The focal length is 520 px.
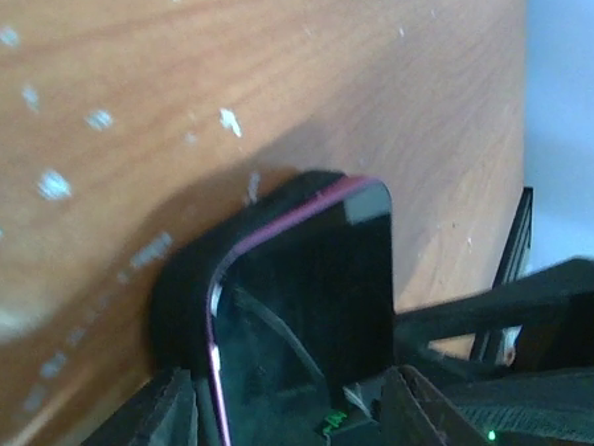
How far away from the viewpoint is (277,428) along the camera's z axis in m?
0.116

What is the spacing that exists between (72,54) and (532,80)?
0.521 m

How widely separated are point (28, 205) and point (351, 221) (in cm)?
7.7

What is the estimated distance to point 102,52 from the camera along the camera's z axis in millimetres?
83

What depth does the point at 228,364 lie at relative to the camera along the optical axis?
0.100 meters

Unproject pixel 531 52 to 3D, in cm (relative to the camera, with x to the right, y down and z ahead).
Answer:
(22.5, -16.4, 49.7)

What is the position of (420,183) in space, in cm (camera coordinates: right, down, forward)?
(5.6, -1.8, 23.9)

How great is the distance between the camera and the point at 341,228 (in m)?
0.128

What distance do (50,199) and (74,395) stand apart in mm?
34

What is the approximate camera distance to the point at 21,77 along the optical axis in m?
0.072

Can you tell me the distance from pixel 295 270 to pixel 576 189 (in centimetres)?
54.1

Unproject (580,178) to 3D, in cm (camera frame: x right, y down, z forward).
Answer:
(30.0, -4.8, 55.3)

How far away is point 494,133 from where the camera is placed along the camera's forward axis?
38.5cm

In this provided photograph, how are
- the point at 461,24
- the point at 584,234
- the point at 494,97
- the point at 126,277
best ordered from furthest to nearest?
the point at 584,234 > the point at 494,97 > the point at 461,24 > the point at 126,277

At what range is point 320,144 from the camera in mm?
152

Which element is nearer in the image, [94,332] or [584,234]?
[94,332]

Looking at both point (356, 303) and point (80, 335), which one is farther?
point (356, 303)

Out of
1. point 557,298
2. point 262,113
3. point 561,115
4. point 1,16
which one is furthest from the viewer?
point 561,115

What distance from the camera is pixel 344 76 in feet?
0.528

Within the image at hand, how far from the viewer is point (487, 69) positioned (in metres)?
0.344

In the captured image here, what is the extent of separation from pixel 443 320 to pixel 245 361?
3.27 inches

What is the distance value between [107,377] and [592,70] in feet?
1.738

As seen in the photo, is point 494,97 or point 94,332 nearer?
point 94,332
